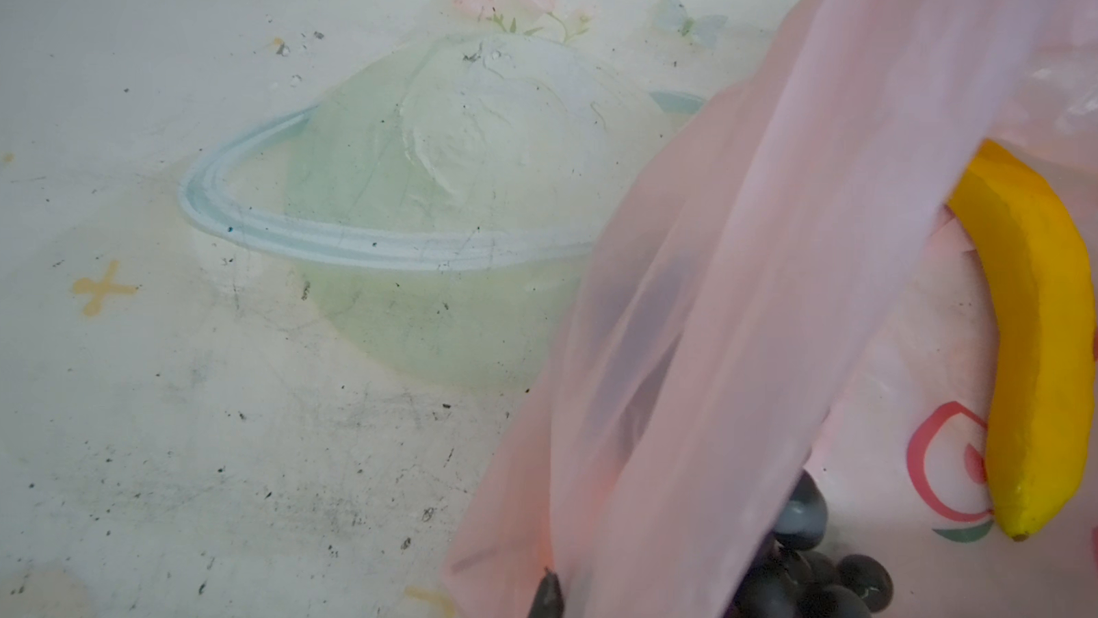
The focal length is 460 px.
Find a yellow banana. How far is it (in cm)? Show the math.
Pixel: (1009, 209)
Edges: (1007, 152), (1057, 511)
Apparent size = √((1057 − 1007)² + (511 − 152)²) = 362 px
Real size ≈ 15.2 cm
Distance = focal length × real size / apparent size = 460 × 15.2 / 362 = 19.3 cm
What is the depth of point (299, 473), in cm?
17.4
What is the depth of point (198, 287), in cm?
19.5
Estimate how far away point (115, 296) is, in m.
0.191
